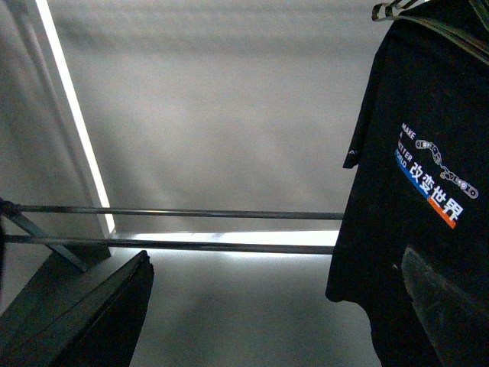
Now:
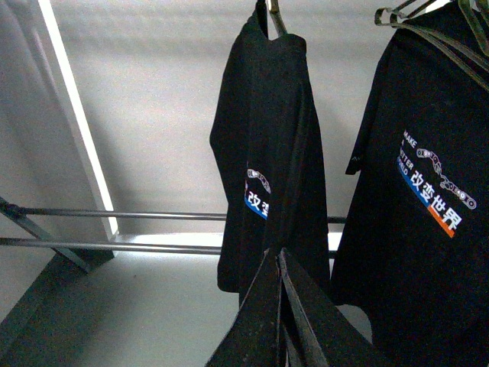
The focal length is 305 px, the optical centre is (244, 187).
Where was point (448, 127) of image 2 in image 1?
[448, 117]
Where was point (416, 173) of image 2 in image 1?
[415, 164]
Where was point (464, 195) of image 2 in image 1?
[465, 184]
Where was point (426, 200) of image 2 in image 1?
[426, 192]
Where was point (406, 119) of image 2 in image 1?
[405, 111]
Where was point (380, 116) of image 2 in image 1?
[379, 109]
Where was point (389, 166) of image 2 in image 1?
[387, 159]
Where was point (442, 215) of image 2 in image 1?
[443, 206]
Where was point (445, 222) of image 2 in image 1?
[445, 212]
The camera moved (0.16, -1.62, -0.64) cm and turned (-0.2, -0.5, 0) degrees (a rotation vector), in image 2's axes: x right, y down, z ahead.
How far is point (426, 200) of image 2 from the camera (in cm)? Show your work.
In image 1: (426, 192)
Lens distortion: small
With the camera's turn undone = (426, 192) rotated by (0.2, 0.5, 0) degrees = (430, 191)
Shift in y = 191 - 200 = -9 px, too small to triangulate
Depth: about 53.2 cm
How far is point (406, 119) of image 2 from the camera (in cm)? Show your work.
In image 1: (405, 111)
Lens distortion: small
With the camera's turn undone = (405, 111) rotated by (0.2, 0.5, 0) degrees = (409, 110)
Shift in y = 110 - 119 = -9 px, too small to triangulate
Depth: about 57.9 cm
